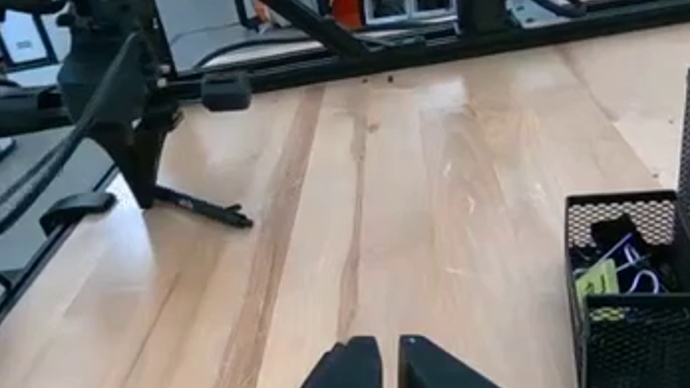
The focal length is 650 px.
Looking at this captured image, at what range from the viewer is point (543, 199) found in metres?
0.410

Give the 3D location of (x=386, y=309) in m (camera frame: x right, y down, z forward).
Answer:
(0.022, 0.062, 0.339)

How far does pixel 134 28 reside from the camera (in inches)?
17.09

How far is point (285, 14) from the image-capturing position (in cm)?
67.7

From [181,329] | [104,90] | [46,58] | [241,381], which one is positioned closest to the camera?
[241,381]

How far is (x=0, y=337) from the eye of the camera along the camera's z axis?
1.243 feet

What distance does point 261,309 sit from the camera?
0.358m

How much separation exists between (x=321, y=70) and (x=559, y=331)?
46.0cm

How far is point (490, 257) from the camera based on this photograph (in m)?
0.366

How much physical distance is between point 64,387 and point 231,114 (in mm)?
385

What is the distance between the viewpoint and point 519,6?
2.303ft

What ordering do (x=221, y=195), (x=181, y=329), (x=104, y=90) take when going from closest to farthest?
(x=181, y=329)
(x=104, y=90)
(x=221, y=195)

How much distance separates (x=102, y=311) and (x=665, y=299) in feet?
1.008

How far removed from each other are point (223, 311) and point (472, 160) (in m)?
0.218

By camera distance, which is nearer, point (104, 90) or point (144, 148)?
point (104, 90)

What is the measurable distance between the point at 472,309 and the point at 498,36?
0.420 meters

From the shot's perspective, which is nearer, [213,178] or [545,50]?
[213,178]

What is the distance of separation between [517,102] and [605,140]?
107mm

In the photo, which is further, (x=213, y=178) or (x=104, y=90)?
(x=213, y=178)

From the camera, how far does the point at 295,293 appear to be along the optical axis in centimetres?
36.7

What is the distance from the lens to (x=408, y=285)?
1.161 feet

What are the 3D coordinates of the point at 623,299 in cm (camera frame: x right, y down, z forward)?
(10.3, 3.9, 23.8)

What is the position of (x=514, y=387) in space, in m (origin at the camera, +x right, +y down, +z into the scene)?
(0.074, 0.084, 0.276)
